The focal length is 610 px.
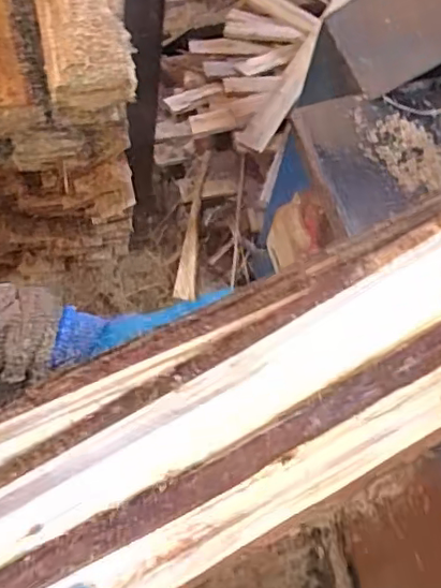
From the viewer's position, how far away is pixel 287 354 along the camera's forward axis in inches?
16.92

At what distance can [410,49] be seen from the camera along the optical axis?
0.60m

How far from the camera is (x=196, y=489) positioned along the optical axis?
1.368 ft

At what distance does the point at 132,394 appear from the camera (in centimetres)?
40.7

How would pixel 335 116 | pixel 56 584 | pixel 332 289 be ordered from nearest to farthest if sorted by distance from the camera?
pixel 56 584 → pixel 332 289 → pixel 335 116

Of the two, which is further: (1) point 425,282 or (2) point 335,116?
(2) point 335,116

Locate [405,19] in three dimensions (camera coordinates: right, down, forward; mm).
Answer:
(190, -285, 606)

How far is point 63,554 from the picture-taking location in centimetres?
39.6

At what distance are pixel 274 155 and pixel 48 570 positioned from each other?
42.04 inches

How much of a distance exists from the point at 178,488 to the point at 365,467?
13.3 cm

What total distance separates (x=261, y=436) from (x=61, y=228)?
72.8 cm

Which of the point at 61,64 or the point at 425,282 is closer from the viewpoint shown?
the point at 425,282

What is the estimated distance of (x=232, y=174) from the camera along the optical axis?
1365 millimetres

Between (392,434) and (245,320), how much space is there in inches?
5.21

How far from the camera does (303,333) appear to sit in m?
0.43

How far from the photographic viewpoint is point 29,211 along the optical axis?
99.1 cm

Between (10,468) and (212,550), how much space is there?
0.14 metres

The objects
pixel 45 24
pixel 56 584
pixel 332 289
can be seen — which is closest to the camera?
pixel 56 584

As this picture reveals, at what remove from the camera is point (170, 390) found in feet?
1.33

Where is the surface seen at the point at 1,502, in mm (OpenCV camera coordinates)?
(-133, 122, 383)

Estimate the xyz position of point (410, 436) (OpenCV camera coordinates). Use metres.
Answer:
(0.132, 0.095, 0.464)

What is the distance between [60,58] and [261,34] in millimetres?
1008
